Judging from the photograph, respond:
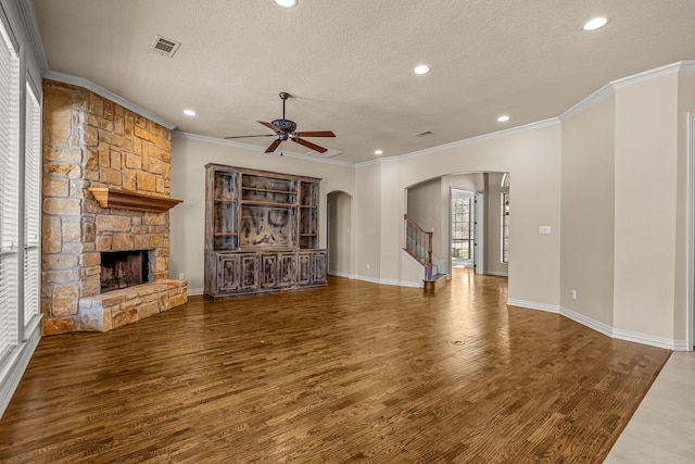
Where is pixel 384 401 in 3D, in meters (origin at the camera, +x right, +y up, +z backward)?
(0.27, -1.22, -2.42)

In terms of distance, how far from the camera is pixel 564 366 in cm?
310

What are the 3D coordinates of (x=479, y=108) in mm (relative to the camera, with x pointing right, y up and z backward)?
(1905, 1787, -4836)

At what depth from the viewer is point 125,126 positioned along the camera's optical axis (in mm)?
4777

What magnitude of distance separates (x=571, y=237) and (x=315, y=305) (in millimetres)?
4029

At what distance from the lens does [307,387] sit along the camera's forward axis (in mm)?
2641

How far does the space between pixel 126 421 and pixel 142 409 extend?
0.48 ft

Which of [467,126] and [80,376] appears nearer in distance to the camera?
[80,376]

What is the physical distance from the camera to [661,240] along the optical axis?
3.69m

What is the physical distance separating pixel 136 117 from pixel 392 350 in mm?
4901

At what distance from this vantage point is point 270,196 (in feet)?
24.5

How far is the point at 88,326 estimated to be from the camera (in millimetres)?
4082

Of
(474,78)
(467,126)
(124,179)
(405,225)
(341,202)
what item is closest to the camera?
(474,78)

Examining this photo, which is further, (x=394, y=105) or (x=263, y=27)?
(x=394, y=105)

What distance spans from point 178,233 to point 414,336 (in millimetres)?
4647

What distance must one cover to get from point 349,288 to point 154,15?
573cm

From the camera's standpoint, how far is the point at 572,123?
4.87 meters

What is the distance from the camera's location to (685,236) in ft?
11.9

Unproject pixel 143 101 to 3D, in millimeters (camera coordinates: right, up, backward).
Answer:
(-2873, 1839, -4727)

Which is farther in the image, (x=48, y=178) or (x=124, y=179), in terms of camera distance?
(x=124, y=179)

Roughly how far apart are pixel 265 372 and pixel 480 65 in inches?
149

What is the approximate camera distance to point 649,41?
316cm

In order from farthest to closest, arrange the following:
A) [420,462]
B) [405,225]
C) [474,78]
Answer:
1. [405,225]
2. [474,78]
3. [420,462]
